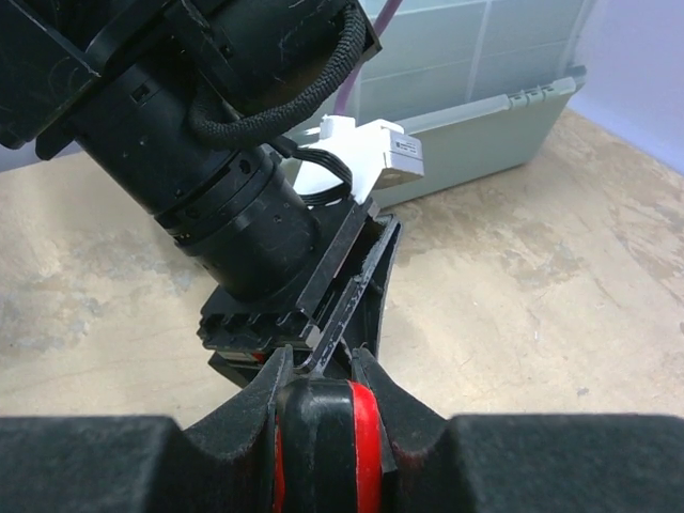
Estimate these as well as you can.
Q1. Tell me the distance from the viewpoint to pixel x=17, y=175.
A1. 0.469 metres

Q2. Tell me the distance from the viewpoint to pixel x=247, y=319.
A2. 0.212 metres

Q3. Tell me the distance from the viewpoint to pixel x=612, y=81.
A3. 0.608 metres

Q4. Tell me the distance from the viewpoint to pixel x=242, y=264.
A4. 0.200 metres

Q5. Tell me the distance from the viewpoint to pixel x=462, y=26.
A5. 0.346 metres

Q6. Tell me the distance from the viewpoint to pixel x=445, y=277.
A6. 0.413 metres

